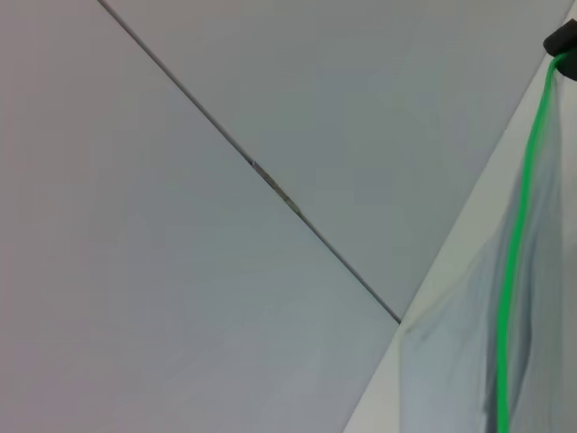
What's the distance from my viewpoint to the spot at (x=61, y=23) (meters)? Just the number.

0.388

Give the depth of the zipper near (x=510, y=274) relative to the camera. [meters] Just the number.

0.478

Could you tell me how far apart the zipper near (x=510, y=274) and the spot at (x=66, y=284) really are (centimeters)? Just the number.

28.2

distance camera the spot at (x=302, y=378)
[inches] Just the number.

18.2

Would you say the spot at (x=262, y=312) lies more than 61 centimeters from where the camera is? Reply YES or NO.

NO

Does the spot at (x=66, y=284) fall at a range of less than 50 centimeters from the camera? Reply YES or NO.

YES

